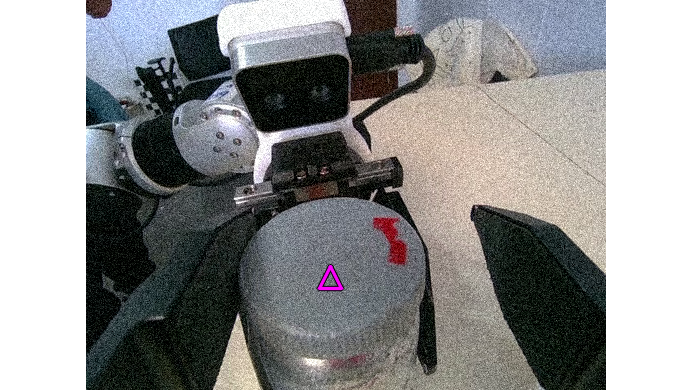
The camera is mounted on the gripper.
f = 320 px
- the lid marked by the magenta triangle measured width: 4.4 cm
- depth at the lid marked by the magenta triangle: 7.6 cm
